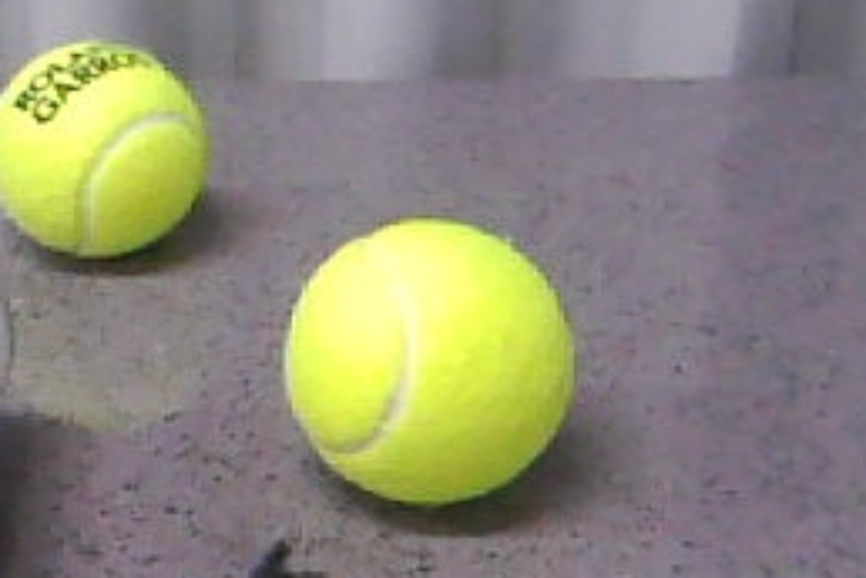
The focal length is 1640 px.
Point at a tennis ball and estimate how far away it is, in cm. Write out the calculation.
Location: (427, 354)
Endpoints: (286, 361), (572, 361)
Apparent size = 572 − 286 = 286 px
Physical size ≈ 6.3 cm
Distance from the camera = focal length × physical size ÷ apparent size = 1640 × 6.3 ÷ 286 = 36.1 cm
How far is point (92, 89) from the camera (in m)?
0.469
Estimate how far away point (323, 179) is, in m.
0.558
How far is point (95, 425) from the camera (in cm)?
41.1
